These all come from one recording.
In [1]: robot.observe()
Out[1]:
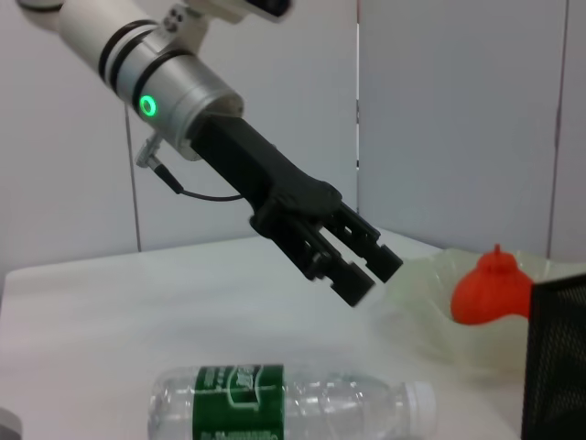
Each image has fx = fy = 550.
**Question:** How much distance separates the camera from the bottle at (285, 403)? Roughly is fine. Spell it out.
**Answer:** thirty-four centimetres

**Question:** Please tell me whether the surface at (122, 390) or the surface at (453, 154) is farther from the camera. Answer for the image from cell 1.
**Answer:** the surface at (453, 154)

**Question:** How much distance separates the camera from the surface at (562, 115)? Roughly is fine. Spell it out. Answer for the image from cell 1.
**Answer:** sixty-five centimetres

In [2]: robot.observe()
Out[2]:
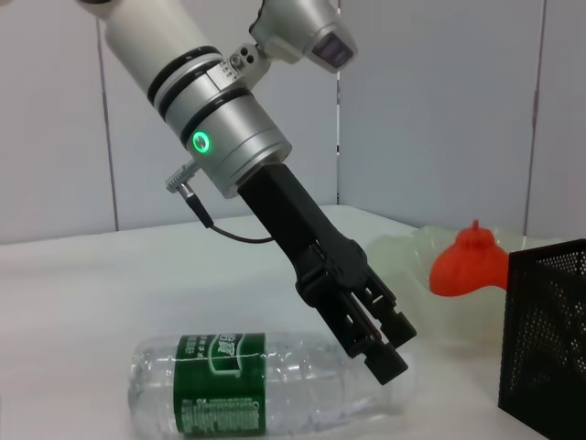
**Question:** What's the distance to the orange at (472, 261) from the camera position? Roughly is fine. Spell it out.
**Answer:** fifty-two centimetres

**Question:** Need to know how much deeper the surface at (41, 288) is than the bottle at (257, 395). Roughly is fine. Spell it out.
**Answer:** thirty centimetres

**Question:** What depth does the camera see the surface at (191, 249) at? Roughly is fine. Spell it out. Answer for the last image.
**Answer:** seventy-seven centimetres

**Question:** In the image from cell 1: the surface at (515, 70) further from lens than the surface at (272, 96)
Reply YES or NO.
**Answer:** NO

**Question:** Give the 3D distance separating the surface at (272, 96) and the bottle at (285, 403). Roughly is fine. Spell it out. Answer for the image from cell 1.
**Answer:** sixty-six centimetres

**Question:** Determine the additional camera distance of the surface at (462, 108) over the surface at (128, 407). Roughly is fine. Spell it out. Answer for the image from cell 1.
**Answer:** thirty-five centimetres

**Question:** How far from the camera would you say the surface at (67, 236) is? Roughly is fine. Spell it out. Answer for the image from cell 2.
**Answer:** eighty-five centimetres

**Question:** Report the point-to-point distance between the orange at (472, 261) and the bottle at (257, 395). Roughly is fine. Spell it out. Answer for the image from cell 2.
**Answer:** twenty-eight centimetres

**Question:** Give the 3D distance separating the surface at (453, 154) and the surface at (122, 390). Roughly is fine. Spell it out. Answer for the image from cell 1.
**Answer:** fifty-seven centimetres

